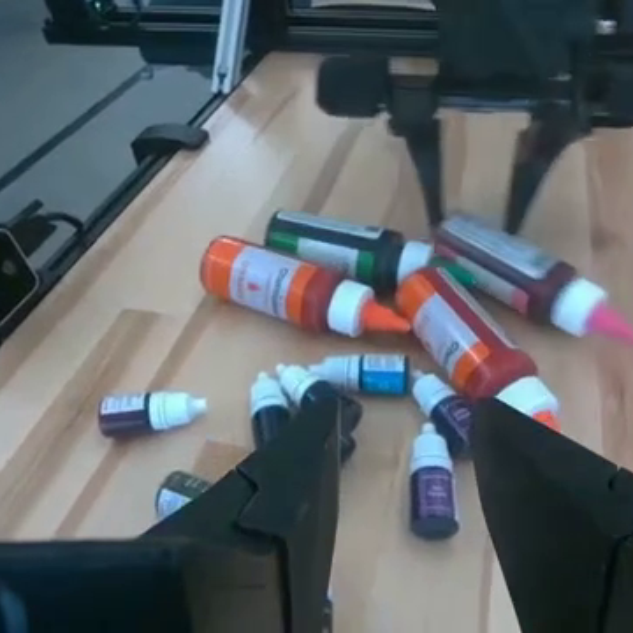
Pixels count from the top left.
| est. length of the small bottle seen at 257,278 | 11.9cm |
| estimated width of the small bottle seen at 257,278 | 3.1cm |
